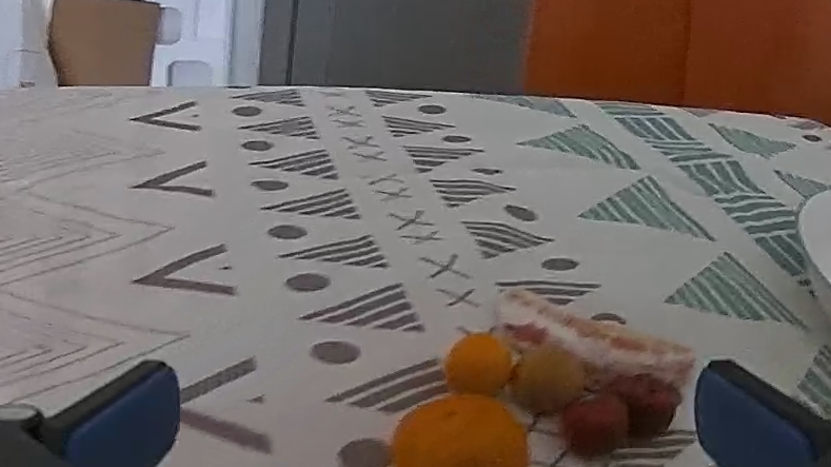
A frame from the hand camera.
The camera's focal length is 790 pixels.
Operator: If you set the yellow-brown fruit near (x=546, y=373) next to the small orange fruit near (x=458, y=450) on a table, which would be smaller? Answer in JSON.
Robot: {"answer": "yellow-brown fruit"}
Operator: quick one: in the image, would the small orange fruit near (x=458, y=450) go down or up to get to the yellow-brown fruit near (x=546, y=373)? Answer in JSON.
Robot: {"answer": "up"}
Operator: Which direction must the yellow-brown fruit near (x=546, y=373) be moved, horizontally, to be centred in the photograph? Answer in JSON.
Robot: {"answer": "left"}
